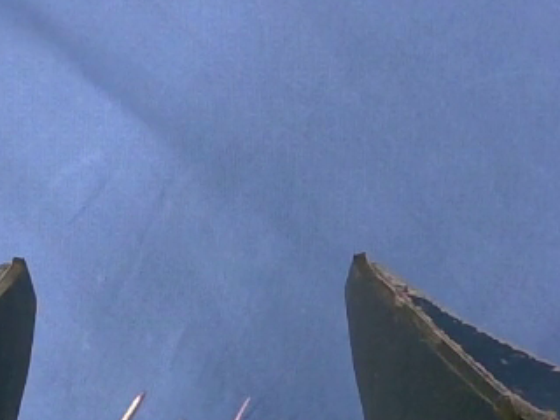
Pixel (163, 48) is less than 20 in from camera, true?
[a] No
[b] Yes
b
Camera-to-pixel (387, 20) range?
[a] 5.3 in
[b] 36.7 in
[c] 19.3 in
[d] 10.1 in
d
At what distance from the camera does pixel (151, 349) appear?
[a] 9.2 in
[b] 44.0 in
[c] 20.1 in
a
what's the real distance pixel (387, 20) to pixel (399, 63)
Measure in inches.
0.6 in
Depth reading at pixel (399, 63)?
[a] 10.0 in
[b] 5.8 in
a
What is the distance between the camera and pixel (191, 303)?
[a] 9.3 in
[b] 13.3 in
a
